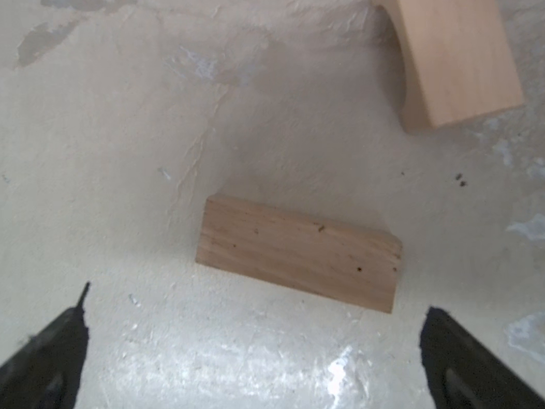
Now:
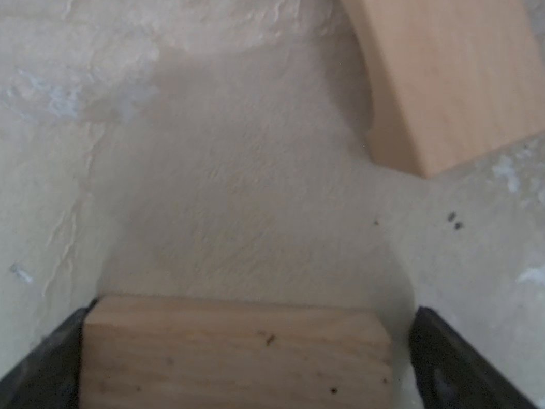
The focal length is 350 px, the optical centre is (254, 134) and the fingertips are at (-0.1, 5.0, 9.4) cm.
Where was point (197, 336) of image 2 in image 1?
[275, 218]
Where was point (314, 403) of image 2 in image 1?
[346, 275]
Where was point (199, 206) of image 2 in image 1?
[282, 146]
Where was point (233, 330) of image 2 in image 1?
[298, 219]
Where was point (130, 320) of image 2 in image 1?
[234, 204]
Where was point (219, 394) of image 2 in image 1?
[284, 258]
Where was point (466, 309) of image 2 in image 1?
[463, 244]
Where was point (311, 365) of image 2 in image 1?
[346, 249]
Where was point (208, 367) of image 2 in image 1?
[279, 240]
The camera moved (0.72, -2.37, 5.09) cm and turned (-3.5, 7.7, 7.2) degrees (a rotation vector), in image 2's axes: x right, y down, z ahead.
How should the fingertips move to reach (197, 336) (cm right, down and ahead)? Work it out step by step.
Same point in image 1: (275, 218)
Lens distortion: small
Corrected for the turn = (275, 218) rotated by (3.5, -7.7, -7.2) degrees = (237, 195)
Parallax in y = 195 - 336 = -141 px
Pixels from centre = 195 - 134 = 61 px
Depth = (focal length × move down - pixels from centre × move ahead) / parallax = (350 × (-2.37) - 61 × 5.09) / (-141) = (-829.5 - 310.49) / (-141) = -1139.99 / (-141) = 8.1 cm
Right of the camera ≈ -1.3 cm
Down from the camera ≈ 4.4 cm
Offset = (right, down, depth) - fingertips = (-1.3, 4.4, 8.1) - (-0.1, 5.0, 9.4) = (-1.2, -0.6, -1.3) cm
Between the fingers? maybe
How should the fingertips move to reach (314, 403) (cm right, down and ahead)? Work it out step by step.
Same point in image 1: (346, 275)
Lens distortion: small
Corrected for the turn = (346, 275) rotated by (3.5, -7.7, -7.2) degrees = (311, 238)
Parallax in y = 238 - 403 = -165 px
Pixels from centre = 238 - 134 = 104 px
Depth = (focal length × move down - pixels from centre × move ahead) / parallax = (350 × (-2.37) - 104 × 5.09) / (-165) = (-829.5 - 529.36) / (-165) = -1358.86 / (-165) = 8.2 cm
Right of the camera ≈ 1.4 cm
Down from the camera ≈ 5.9 cm
Offset = (right, down, depth) - fingertips = (1.4, 5.9, 8.2) - (-0.1, 5.0, 9.4) = (1.5, 0.9, -1.2) cm
Between the fingers? yes
